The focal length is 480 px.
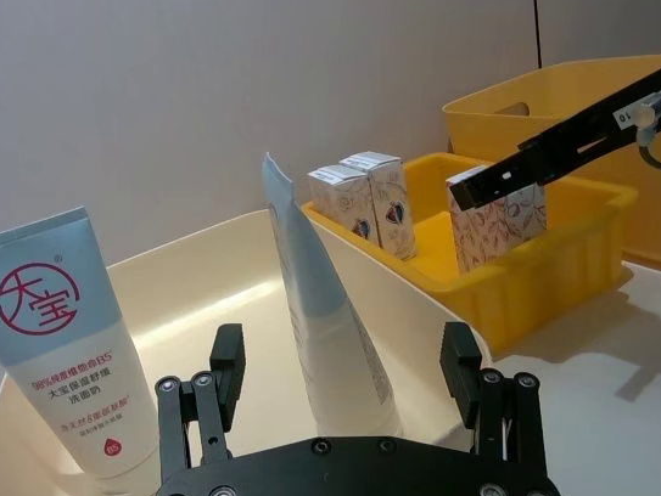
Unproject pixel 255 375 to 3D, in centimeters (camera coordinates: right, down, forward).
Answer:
(-6.0, 10.1, 37.8)

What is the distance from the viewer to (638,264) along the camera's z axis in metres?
0.380

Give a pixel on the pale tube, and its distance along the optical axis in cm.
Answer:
(318, 310), 21.3 cm

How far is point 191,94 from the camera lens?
0.435 metres

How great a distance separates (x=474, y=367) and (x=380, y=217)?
29.1 centimetres

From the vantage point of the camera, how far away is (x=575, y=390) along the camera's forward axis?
286mm

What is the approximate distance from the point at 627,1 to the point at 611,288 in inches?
17.39

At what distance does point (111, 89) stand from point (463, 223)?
0.315m

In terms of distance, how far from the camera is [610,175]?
0.360 metres

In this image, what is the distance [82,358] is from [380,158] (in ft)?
0.974

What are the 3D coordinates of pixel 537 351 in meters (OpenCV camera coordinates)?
(0.140, 0.070, 0.323)

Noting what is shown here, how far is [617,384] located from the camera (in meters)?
0.282

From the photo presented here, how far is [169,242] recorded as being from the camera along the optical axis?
46.7cm

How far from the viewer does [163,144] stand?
0.439 meters

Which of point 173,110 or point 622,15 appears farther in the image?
point 622,15

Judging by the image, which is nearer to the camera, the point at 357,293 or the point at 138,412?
the point at 138,412

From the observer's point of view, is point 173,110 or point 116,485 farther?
point 173,110

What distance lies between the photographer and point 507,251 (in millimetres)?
324
